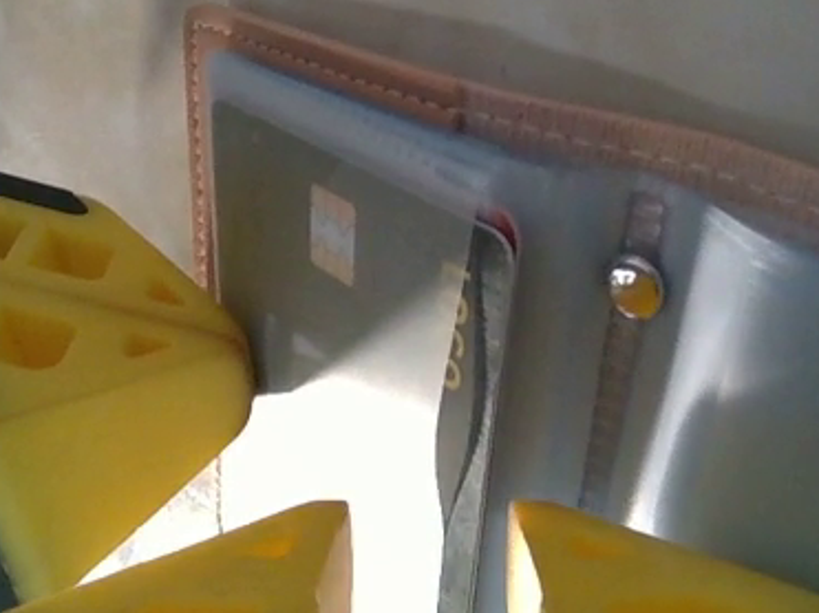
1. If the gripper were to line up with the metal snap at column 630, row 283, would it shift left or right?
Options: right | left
right
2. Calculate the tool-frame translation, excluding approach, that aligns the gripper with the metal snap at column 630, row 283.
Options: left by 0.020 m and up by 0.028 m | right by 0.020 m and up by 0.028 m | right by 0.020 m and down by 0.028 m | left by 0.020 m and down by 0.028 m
right by 0.020 m and up by 0.028 m
